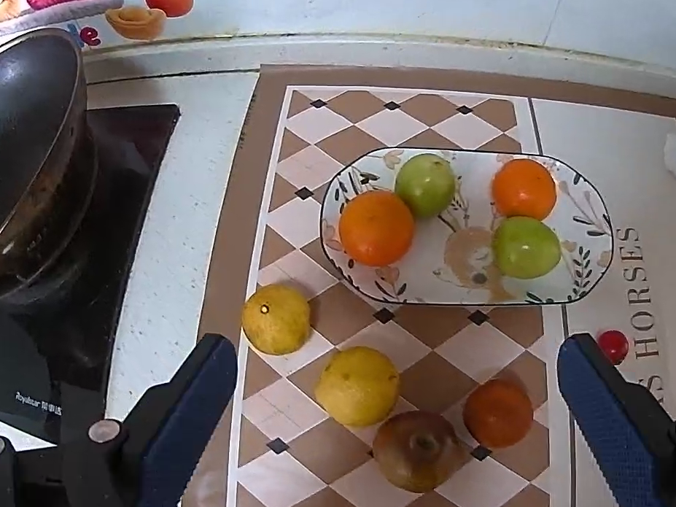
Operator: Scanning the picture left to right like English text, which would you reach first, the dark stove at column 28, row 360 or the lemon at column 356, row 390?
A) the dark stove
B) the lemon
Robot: A
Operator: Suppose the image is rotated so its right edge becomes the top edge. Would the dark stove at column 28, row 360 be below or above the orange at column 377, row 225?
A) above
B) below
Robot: B
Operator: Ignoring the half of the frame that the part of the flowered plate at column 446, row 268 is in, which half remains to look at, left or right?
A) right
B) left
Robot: B
